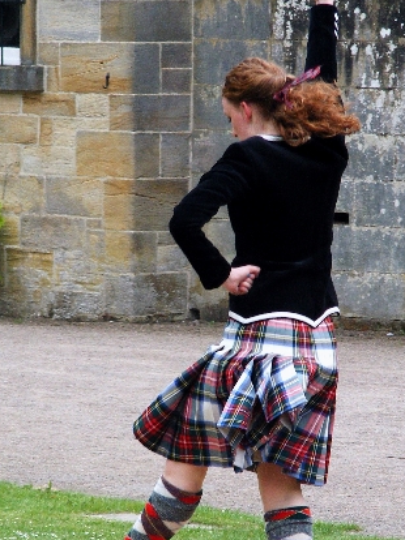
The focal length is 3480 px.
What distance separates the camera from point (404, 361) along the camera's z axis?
26070 mm

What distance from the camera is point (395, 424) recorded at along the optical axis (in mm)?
20925

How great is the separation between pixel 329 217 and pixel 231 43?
19767 millimetres

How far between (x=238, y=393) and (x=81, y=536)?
17.3 feet

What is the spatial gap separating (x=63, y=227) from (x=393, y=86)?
11.0 ft

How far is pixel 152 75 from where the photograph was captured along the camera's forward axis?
29.6 meters

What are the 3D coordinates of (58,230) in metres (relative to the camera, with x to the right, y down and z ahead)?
(-1.24, -0.34, 29.93)

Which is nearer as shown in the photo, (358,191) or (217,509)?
(217,509)

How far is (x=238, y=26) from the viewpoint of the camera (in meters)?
29.6

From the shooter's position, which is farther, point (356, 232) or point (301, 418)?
point (356, 232)

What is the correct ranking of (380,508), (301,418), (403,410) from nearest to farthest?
(301,418)
(380,508)
(403,410)

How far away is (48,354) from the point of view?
2649 centimetres

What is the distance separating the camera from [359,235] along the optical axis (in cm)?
2882

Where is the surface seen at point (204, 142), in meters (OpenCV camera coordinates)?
(0.02, -1.10, 30.00)

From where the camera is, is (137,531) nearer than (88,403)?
Yes

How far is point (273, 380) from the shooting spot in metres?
9.55

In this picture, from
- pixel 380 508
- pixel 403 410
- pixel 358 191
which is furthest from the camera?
pixel 358 191

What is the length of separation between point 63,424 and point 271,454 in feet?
36.5

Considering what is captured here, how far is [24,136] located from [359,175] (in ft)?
10.3

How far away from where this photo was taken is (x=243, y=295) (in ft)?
32.0

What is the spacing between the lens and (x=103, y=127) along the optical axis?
96.7 feet

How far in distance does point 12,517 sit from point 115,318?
14.6m

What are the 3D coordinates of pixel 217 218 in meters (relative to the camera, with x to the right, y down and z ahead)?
(0.13, -0.44, 29.67)
